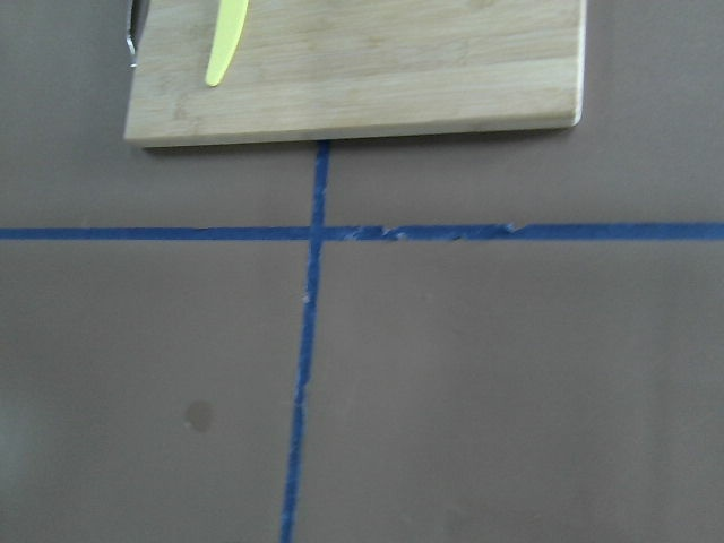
Q: Tell me which of the point at x=196, y=312 and the point at x=122, y=22 sits nearer to the lens.
A: Looking at the point at x=196, y=312 and the point at x=122, y=22, the camera sits closer to the point at x=196, y=312.
Q: what is distance of the point at x=660, y=455 to the camera
A: In this image, the depth of the point at x=660, y=455 is roughly 0.280 m.
Q: Looking at this photo, would you say the point at x=222, y=102 is nearer to the camera than the point at x=620, y=157? Write 1 for yes and 0 for no.
A: 0
Q: For this image, is the point at x=601, y=360 less than 0.4 m away from the camera? Write 1 for yes and 0 for no.
A: 1
Q: What's the distance from my viewpoint to the point at x=673, y=128?
A: The distance between the lens and the point at x=673, y=128 is 0.300 m.
Q: The point at x=196, y=312 from the point at x=601, y=360, distance?
A: Going straight from the point at x=196, y=312 to the point at x=601, y=360 covers 0.273 m.
